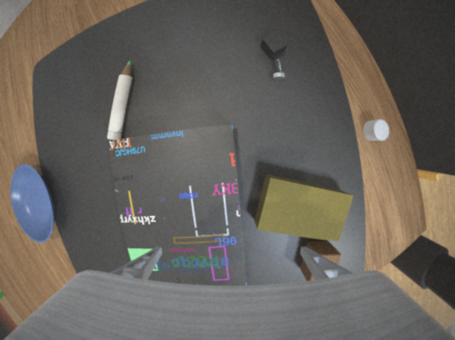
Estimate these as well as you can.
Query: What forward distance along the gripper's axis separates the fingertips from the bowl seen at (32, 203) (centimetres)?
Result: roughly 11.1 cm
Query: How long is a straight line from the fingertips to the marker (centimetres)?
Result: roughly 19.4 cm
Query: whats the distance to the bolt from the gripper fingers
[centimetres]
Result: roughly 18.6 cm
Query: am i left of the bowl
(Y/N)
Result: N
